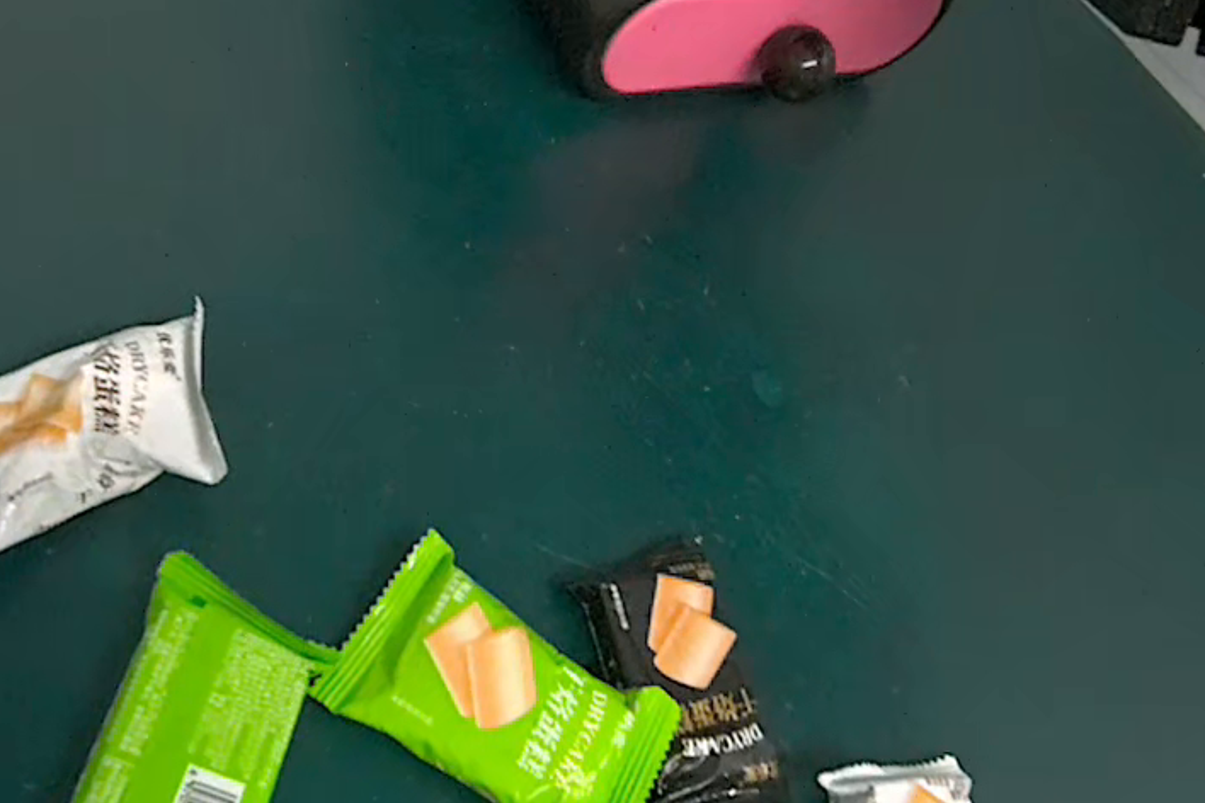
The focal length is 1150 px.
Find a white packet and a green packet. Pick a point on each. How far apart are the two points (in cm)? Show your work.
White packet: pixel (72, 431), depth ≈ 30.2 cm
Green packet: pixel (174, 785), depth ≈ 27.1 cm
Difference in the image plane ≈ 8.4 cm
Depth difference = 30.2 - 27.1 = 3.1 cm
Total distance = √(difference in the image plane² + depth difference²) = √(8.4² + 3.1²) = 9.0 cm
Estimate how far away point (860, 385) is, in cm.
43.4
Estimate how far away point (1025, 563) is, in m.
0.415
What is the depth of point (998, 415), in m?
0.451
